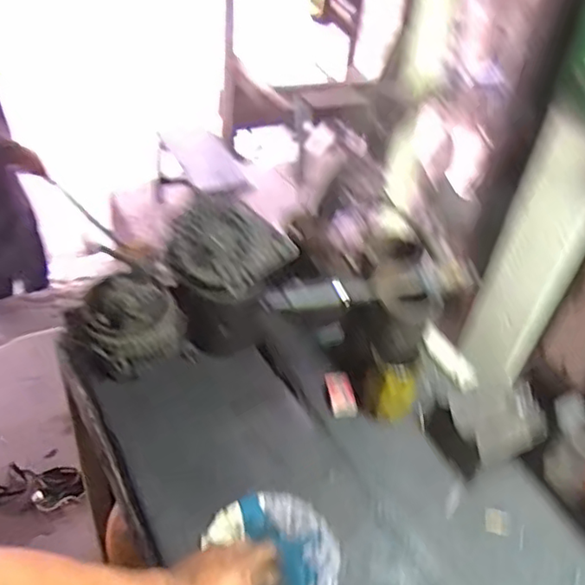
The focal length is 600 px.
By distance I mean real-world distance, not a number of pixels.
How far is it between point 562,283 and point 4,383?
164.2 cm

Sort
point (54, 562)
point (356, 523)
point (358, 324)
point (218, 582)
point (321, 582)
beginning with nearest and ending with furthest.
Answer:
point (54, 562)
point (218, 582)
point (321, 582)
point (356, 523)
point (358, 324)

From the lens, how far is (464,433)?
32.90 inches

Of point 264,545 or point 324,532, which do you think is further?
point 324,532

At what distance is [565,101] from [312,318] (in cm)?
49.6

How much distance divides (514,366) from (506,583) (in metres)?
0.479

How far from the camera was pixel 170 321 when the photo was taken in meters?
0.932

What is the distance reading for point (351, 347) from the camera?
100.6 centimetres

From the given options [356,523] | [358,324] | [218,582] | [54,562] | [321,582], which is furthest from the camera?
[358,324]

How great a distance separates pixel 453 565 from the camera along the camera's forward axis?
732 mm

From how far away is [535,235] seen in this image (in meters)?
0.989

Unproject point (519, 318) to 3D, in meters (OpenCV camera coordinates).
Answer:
(0.403, 0.050, 1.044)

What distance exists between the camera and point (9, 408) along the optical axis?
1.851 meters

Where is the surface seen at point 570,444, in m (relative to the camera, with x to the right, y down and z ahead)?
(0.386, 0.211, 0.785)

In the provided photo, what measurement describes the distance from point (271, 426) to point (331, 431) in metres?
0.092

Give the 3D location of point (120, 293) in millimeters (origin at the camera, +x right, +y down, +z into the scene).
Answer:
(-237, 10, 883)

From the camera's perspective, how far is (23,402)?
1.866 m

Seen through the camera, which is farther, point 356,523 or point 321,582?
point 356,523

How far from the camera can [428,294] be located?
79.1 centimetres

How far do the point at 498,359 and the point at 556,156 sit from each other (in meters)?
0.366

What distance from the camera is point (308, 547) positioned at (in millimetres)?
722

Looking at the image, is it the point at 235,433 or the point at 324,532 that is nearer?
the point at 324,532

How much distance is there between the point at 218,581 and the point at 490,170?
6.956 ft
